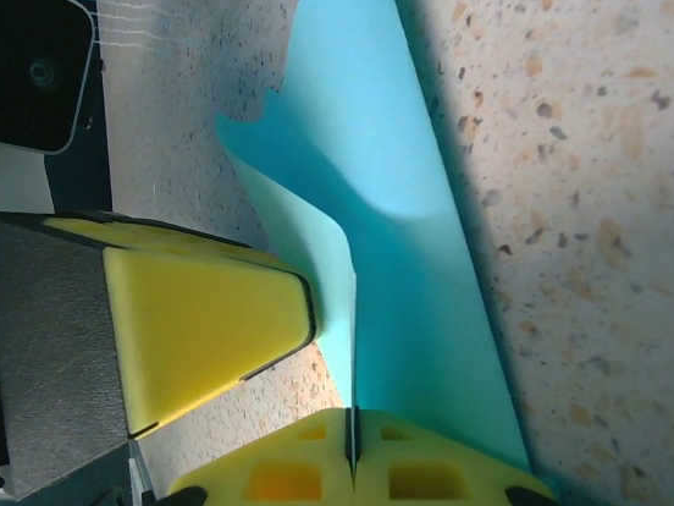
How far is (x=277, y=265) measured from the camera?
111 mm

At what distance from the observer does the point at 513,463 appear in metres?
0.070

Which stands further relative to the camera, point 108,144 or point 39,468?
point 108,144

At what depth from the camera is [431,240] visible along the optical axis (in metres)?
0.079

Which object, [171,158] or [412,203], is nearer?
[412,203]

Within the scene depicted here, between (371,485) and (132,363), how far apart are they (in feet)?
0.166

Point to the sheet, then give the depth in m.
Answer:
(384, 204), 0.088 m

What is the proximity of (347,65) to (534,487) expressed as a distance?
3.10 inches

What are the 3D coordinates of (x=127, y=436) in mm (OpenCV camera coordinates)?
(-39, 34, 89)

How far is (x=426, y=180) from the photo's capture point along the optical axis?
79 mm

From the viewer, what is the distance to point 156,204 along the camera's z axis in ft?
1.097

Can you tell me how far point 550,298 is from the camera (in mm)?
65

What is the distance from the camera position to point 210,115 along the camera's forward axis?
202 mm

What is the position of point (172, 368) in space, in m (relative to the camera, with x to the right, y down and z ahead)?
(-0.031, 0.022, 0.091)

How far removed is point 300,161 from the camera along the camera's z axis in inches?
4.65

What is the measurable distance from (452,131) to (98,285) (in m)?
0.070

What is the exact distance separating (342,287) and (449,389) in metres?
0.031

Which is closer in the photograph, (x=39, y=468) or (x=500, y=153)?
(x=500, y=153)
